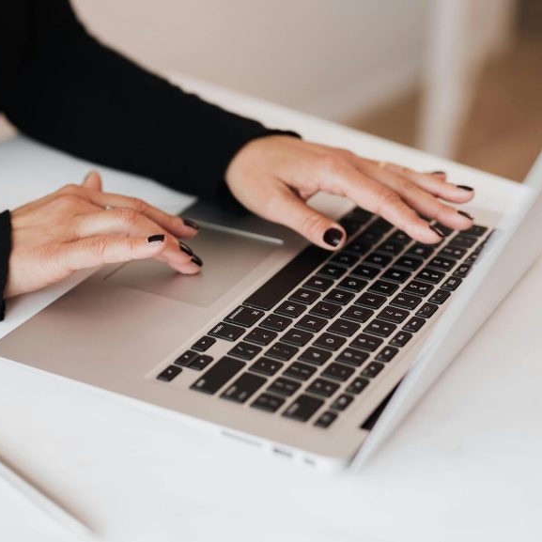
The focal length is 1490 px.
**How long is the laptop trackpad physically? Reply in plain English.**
Around 114 mm long.

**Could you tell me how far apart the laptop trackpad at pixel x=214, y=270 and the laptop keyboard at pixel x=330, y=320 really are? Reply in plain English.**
103 mm

